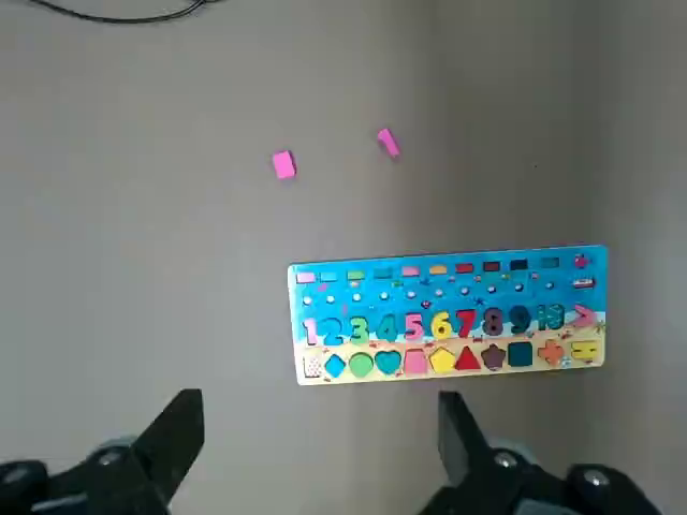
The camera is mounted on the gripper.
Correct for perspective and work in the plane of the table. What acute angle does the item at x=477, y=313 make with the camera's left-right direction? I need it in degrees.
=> 4
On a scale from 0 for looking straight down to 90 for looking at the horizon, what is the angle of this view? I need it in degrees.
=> 7
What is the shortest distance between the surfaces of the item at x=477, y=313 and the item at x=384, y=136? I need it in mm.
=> 136
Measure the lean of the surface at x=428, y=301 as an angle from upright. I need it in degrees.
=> 89
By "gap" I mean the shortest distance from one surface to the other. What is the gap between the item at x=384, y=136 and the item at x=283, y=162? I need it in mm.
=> 115
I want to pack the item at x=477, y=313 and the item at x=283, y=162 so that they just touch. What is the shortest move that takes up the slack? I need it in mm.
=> 119
